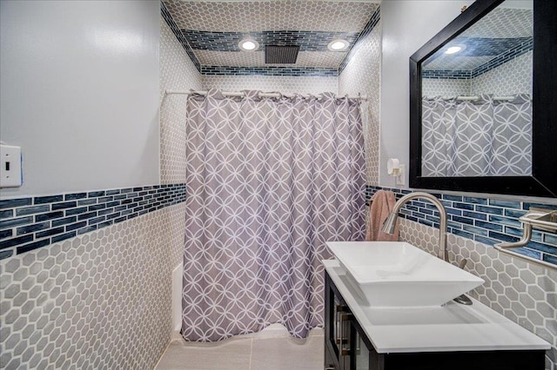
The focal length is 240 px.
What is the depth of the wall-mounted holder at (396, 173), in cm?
138.4
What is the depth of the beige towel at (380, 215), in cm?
149.3
